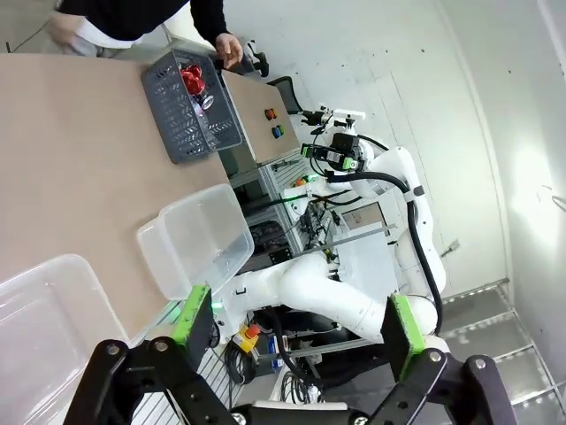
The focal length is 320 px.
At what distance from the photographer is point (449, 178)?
8.043ft

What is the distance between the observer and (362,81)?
2.410 m

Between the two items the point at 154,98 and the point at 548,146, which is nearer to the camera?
the point at 154,98

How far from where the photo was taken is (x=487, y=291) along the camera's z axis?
8.626ft

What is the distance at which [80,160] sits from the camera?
55.2 cm

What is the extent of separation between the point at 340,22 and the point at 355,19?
13.8cm

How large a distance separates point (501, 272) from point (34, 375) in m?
3.363

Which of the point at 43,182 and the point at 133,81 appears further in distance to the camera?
the point at 133,81

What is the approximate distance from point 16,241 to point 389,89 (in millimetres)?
2640

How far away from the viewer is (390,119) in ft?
8.006

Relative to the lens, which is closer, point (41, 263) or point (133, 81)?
point (41, 263)

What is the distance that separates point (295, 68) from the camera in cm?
249.4

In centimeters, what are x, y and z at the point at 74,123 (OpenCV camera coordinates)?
(-41.9, -19.9, 55.7)

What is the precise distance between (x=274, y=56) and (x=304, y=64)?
10.62 inches

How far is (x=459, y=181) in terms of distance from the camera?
96.06 inches

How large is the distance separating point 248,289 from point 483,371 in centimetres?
84.8

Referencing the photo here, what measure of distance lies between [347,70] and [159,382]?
8.938 feet

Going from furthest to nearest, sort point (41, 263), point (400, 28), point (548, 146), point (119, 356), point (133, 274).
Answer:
point (400, 28) > point (548, 146) > point (133, 274) > point (41, 263) > point (119, 356)

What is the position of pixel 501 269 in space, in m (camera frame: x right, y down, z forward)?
(2.167, 0.482, 2.525)

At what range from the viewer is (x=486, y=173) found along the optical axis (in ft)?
7.753

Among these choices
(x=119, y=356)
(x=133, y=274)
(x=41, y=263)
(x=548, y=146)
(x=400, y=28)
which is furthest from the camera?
(x=400, y=28)

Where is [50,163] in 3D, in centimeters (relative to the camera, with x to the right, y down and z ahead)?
(-41.3, -10.2, 48.2)

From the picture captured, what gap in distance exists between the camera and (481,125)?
2268mm
